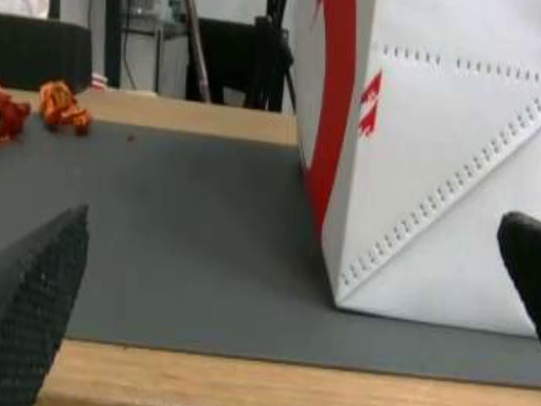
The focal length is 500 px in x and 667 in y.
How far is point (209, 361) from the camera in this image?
8.10 inches

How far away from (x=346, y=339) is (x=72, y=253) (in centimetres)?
15.1

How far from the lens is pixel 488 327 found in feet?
0.828

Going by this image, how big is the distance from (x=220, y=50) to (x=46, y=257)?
2.932m

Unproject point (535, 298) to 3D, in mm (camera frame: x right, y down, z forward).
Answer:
(59, 16, 112)

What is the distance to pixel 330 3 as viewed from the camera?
0.953 feet

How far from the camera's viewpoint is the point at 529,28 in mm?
228

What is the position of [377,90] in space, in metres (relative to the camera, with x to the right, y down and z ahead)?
(0.049, -0.039, 0.230)

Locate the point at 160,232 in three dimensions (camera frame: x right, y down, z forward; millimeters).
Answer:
(-71, 14, 314)

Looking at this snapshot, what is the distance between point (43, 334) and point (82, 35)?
2.381 ft

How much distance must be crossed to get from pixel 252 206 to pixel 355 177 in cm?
15.1

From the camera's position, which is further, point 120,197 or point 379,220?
point 120,197

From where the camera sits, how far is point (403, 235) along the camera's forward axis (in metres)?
0.243

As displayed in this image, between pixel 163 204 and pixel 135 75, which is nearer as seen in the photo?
pixel 163 204

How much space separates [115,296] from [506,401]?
0.587ft

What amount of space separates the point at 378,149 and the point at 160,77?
1.969 m

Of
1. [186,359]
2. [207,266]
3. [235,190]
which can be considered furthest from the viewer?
[235,190]

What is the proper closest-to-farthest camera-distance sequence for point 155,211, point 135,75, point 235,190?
point 155,211 < point 235,190 < point 135,75

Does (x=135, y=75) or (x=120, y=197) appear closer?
(x=120, y=197)

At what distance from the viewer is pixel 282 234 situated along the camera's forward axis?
336mm

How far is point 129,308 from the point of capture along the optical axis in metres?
0.233

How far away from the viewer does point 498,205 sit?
0.242m

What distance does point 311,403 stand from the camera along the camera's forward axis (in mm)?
192
